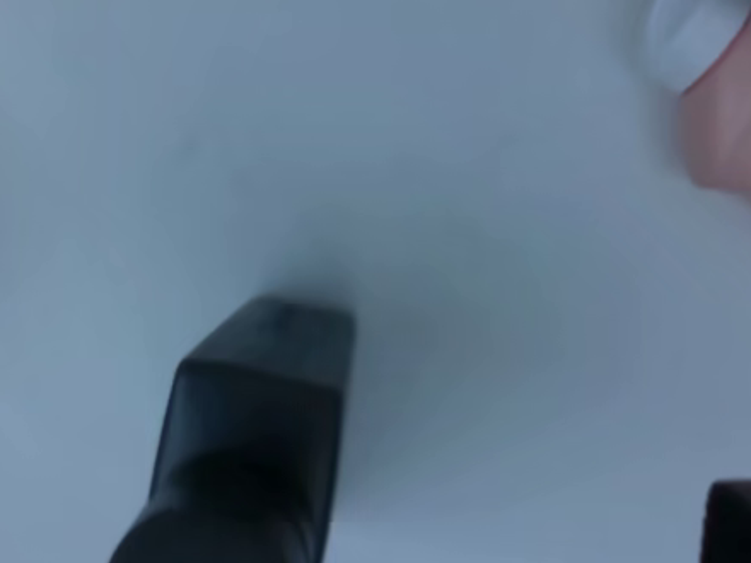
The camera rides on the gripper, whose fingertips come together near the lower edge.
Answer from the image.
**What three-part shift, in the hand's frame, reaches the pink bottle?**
right: 11.4 centimetres, up: 2.5 centimetres and forward: 16.7 centimetres

